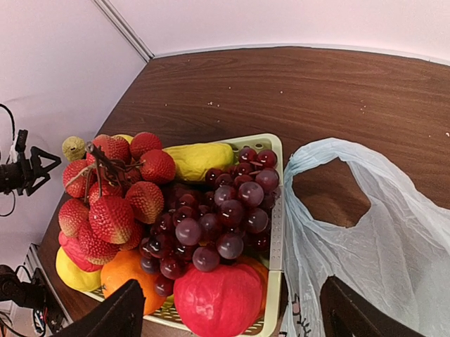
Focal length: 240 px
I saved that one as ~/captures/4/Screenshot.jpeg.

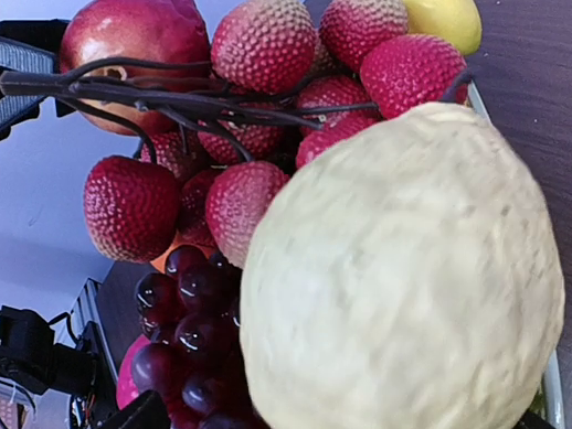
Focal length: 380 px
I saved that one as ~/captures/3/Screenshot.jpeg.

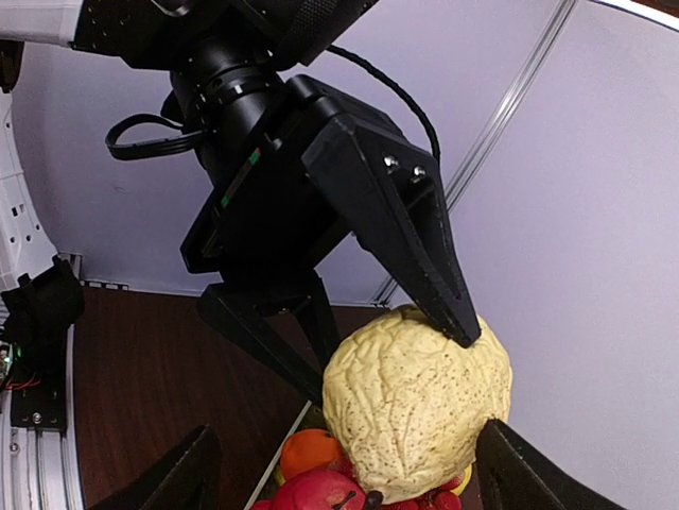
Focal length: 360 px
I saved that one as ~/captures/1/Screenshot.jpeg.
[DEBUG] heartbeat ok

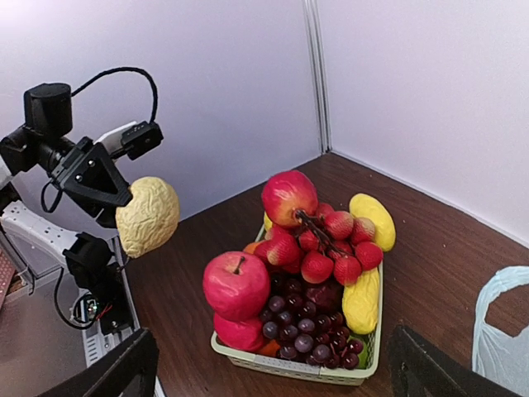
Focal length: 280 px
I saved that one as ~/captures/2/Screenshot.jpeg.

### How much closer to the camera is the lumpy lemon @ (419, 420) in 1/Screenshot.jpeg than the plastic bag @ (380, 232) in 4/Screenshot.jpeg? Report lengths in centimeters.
9.2 cm

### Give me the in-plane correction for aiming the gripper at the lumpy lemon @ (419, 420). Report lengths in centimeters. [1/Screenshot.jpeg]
1.8 cm to the right, 1.2 cm up

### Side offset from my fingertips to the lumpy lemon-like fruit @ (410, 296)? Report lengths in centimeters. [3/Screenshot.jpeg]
1.3 cm to the right

